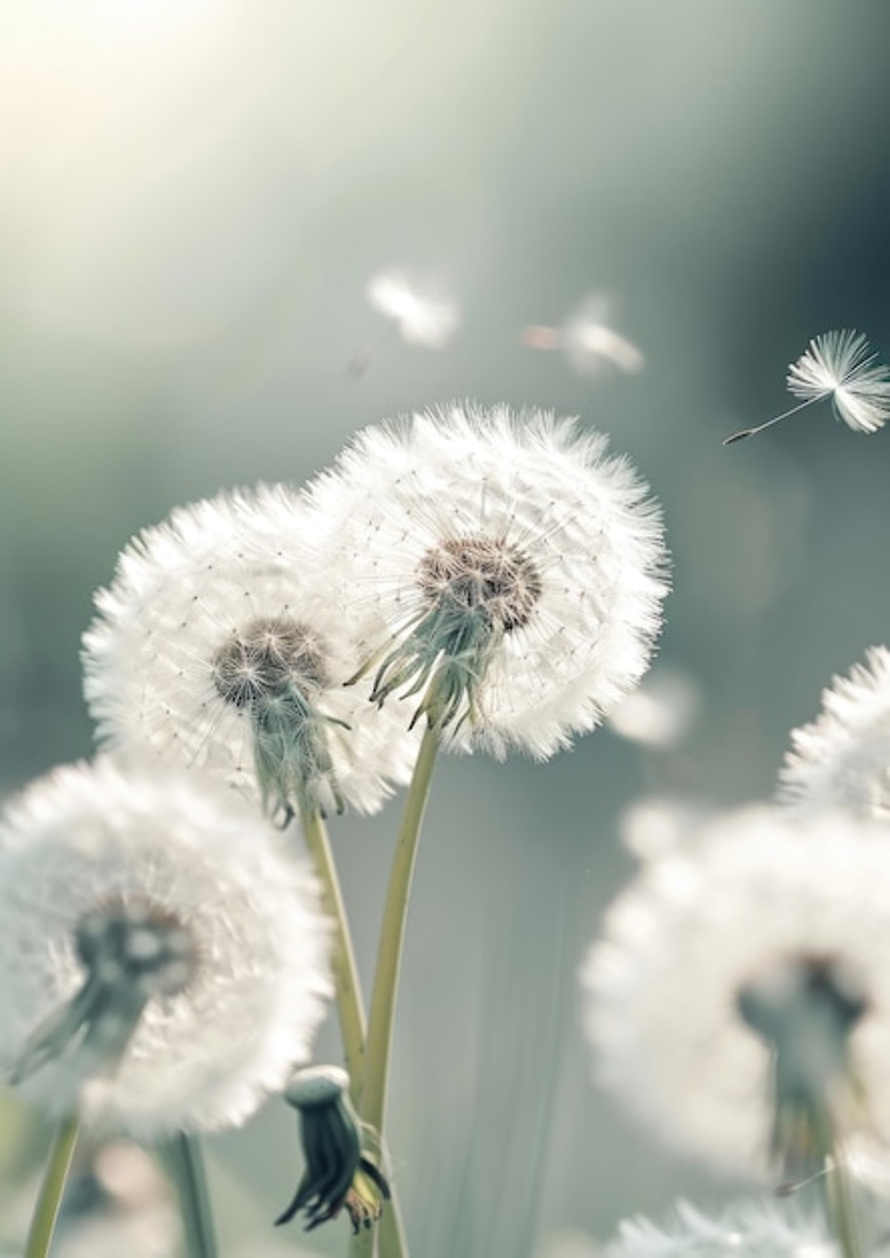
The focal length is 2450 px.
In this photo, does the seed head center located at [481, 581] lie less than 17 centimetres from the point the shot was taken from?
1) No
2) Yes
1) No

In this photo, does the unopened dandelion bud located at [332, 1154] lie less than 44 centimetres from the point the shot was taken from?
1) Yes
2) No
1) Yes

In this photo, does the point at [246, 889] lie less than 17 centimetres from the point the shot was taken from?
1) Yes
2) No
2) No

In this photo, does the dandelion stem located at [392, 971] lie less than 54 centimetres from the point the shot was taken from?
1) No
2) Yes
2) Yes

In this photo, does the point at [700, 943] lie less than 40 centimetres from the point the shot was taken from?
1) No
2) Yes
2) Yes

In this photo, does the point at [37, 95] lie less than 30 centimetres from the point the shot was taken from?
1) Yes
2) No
2) No

